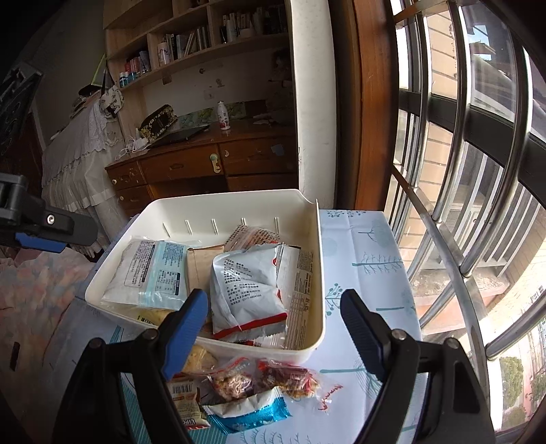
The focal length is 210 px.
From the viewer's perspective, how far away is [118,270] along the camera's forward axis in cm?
21.1

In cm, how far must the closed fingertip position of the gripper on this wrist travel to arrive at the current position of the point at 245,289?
5.7

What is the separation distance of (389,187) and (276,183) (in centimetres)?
49.4

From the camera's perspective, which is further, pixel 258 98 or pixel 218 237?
pixel 258 98

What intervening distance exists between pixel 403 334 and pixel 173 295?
0.770 ft

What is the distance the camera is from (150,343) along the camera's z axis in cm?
6.3

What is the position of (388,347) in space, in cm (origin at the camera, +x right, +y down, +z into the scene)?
(4.5, 4.4, 6.4)

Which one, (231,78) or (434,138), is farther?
(231,78)

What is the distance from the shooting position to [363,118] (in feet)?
1.310

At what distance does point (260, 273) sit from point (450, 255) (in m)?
0.259

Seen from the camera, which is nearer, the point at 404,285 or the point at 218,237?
the point at 404,285

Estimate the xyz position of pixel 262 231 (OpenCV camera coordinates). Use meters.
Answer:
(-0.017, -0.006, 0.323)

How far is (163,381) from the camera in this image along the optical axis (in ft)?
0.160

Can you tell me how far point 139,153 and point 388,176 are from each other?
1.166m

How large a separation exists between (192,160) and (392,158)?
2.594ft

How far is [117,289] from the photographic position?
7.52 inches

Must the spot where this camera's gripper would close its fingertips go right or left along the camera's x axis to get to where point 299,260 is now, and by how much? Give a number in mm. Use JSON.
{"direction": "right", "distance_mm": 32}

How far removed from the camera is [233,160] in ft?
2.707

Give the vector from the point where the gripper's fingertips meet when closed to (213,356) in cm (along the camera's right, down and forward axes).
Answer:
(-5.9, 8.0, 4.2)

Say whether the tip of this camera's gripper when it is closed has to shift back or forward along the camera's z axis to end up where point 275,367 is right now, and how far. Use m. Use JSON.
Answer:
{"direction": "forward", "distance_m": 0.041}

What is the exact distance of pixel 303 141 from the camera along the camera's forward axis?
50.0 cm

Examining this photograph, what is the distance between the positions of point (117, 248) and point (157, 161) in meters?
0.785

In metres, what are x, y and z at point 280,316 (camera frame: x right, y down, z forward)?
(0.006, 0.065, 0.159)

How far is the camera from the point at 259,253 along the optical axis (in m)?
0.192

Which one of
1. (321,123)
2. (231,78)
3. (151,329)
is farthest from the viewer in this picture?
(231,78)

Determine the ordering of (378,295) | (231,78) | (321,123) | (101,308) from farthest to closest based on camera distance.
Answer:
(231,78), (321,123), (378,295), (101,308)

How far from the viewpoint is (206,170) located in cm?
87.5
